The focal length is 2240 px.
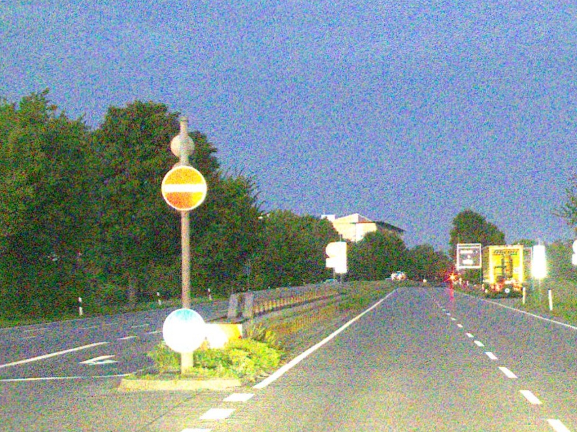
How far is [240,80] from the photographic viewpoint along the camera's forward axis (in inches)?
1212

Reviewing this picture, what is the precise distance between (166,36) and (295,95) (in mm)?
1929

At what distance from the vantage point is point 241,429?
72.2ft

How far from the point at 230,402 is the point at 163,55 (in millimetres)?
6214

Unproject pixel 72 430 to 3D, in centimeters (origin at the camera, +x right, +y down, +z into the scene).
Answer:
(-211, 209, 2206)

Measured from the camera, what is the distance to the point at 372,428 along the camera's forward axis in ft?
72.9

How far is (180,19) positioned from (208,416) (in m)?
8.26

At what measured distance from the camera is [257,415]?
78.4ft

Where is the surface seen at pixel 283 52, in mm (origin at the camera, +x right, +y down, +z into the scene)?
(-57, -2230, 30813)

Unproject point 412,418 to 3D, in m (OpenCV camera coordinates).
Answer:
(1.31, 2.14, 23.69)

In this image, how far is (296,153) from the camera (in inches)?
1214

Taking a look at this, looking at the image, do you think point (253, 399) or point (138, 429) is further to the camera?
point (253, 399)

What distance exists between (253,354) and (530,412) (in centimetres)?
881

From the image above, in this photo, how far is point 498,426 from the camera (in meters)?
22.6

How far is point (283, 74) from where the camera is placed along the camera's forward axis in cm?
3068

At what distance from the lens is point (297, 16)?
100 feet

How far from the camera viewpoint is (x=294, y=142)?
3083 centimetres

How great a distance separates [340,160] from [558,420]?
26.0 ft

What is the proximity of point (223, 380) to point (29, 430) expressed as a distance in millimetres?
7219
